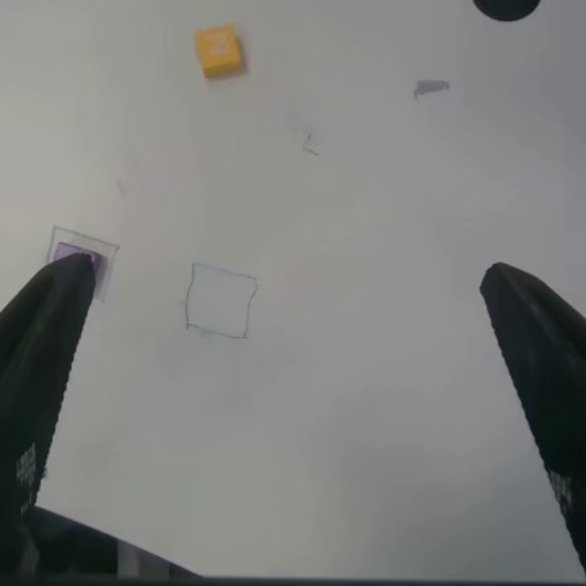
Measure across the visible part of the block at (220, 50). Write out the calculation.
Actual size ≈ 3.1 cm
Endpoints: (198, 55), (238, 46)
Size in pixels = √((238 − 198)² + (55 − 46)²) = 41 px
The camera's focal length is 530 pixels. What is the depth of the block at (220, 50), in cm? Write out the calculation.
Distance from the camera = focal length × actual size / size in pixels = 530 × 3.1 / 41 = 40.1 cm
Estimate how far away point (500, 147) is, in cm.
40.9
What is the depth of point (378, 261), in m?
0.404
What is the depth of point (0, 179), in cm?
40.6
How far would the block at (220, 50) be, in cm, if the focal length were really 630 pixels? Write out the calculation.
Distance from the camera = focal length × actual size / size in pixels = 630 × 3.1 / 41 = 47.6 cm
